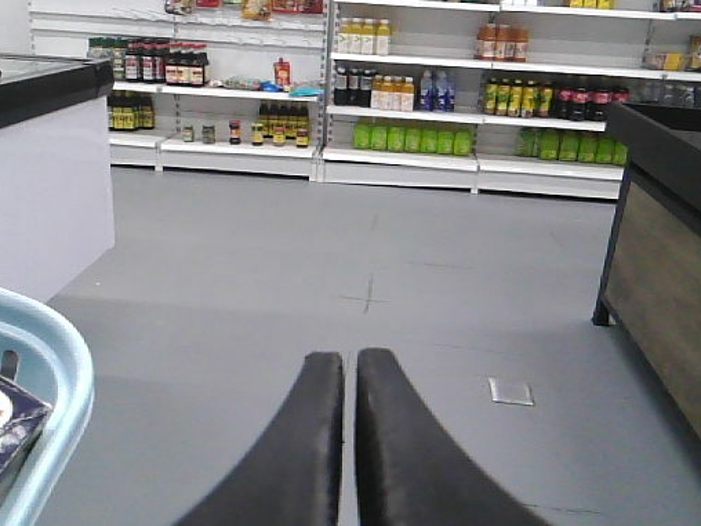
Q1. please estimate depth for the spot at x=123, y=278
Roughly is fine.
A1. Around 252 cm.

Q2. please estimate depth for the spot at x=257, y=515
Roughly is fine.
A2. Around 7 cm.

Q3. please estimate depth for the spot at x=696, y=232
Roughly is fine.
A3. Around 161 cm.

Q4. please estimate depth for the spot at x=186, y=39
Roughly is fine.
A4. Around 402 cm.

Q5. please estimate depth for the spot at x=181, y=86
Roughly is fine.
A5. Around 384 cm.

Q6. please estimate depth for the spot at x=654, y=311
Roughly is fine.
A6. Around 188 cm.

